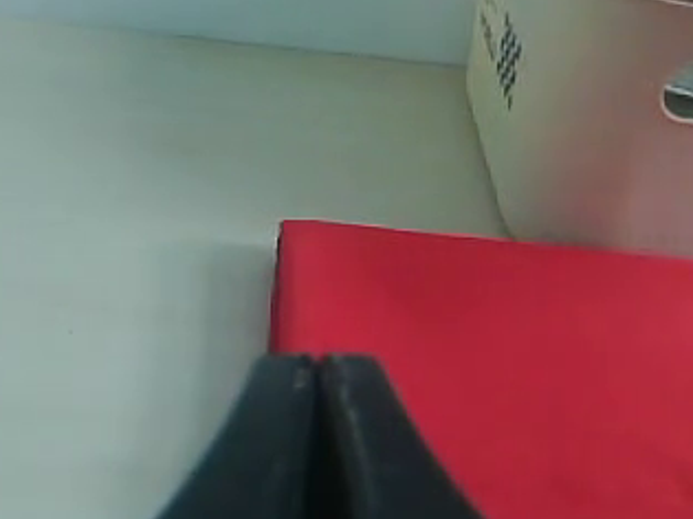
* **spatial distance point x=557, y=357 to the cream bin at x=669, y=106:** 137 millimeters
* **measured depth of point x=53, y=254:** 471 millimeters
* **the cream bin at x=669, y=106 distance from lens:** 483 millimeters
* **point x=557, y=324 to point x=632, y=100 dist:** 99 millimeters
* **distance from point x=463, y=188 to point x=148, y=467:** 247 millimeters
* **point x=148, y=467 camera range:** 380 millimeters
